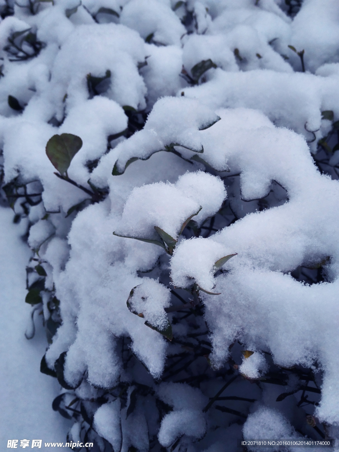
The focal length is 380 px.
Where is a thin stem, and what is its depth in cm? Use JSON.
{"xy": [76, 184], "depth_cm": 38.6}
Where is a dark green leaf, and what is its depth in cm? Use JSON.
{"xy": [144, 240], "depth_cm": 28.0}
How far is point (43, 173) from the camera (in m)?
0.408
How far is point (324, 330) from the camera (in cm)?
27.4
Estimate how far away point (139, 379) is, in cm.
37.3
